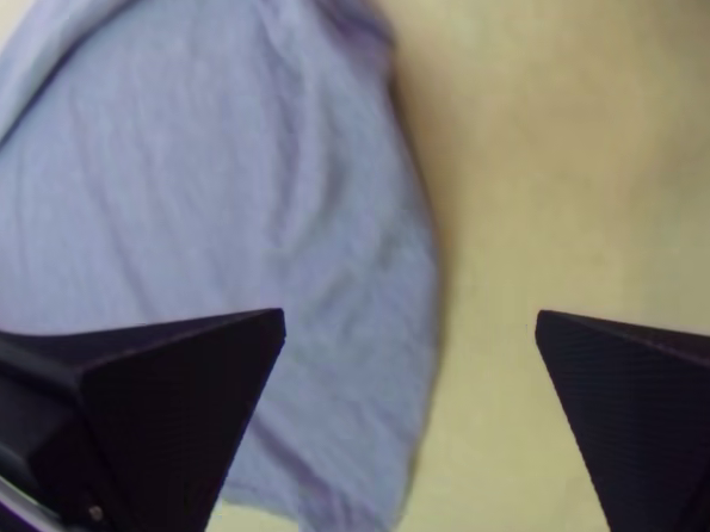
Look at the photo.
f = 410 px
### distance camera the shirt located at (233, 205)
194 millimeters

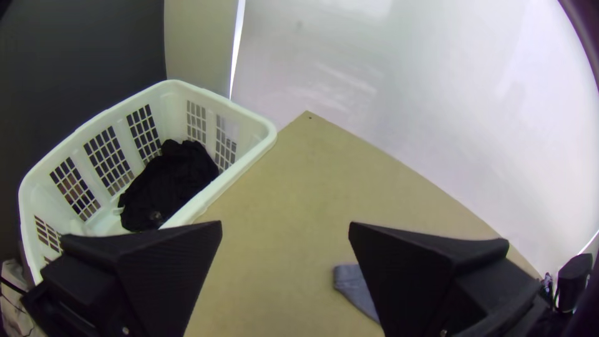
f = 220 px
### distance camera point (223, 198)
315 millimeters

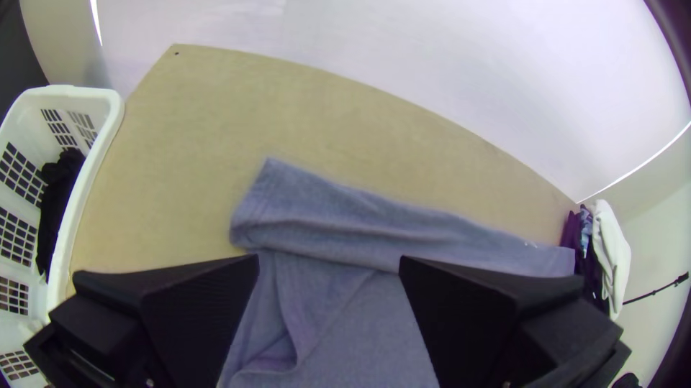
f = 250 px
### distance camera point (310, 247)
233 millimeters

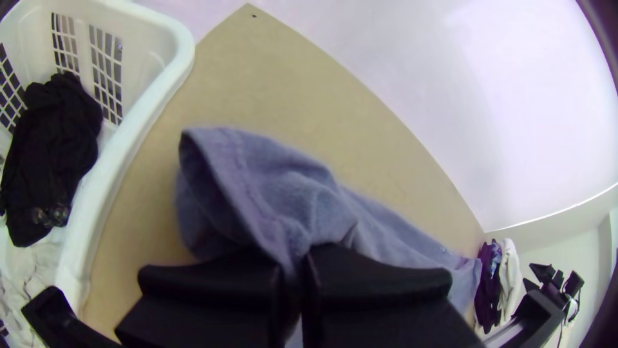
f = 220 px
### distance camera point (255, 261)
69 millimeters

